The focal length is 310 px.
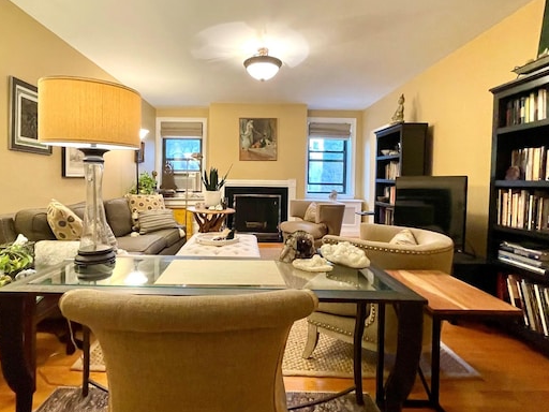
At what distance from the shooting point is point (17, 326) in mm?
1011

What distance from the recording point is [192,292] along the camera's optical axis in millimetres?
1032

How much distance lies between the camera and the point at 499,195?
252 centimetres

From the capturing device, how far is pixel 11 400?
1.52 metres

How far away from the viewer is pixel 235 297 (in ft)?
2.14

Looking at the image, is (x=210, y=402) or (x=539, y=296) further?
(x=539, y=296)

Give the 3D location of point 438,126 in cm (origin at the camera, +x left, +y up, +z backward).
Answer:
(-182, 91, -363)

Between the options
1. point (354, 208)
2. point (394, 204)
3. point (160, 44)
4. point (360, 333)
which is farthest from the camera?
point (354, 208)

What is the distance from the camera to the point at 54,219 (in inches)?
84.0

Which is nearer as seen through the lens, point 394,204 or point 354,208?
point 394,204

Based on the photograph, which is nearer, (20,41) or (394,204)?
(20,41)

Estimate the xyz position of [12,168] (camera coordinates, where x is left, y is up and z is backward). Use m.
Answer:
(2.13, 0.30, -2.37)

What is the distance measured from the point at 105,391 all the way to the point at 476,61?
151 inches

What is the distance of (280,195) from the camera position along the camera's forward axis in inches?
222

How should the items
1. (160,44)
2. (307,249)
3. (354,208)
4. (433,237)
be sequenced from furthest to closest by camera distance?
(354,208) > (160,44) > (433,237) > (307,249)

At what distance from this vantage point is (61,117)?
1120 millimetres

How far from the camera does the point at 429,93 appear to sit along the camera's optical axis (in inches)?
149

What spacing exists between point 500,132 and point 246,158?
151 inches

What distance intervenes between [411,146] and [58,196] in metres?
3.88

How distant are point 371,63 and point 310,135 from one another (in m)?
2.42

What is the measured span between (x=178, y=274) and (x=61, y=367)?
126cm

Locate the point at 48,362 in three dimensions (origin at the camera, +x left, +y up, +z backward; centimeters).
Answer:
(137, -94, -186)

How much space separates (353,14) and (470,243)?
2.29 metres
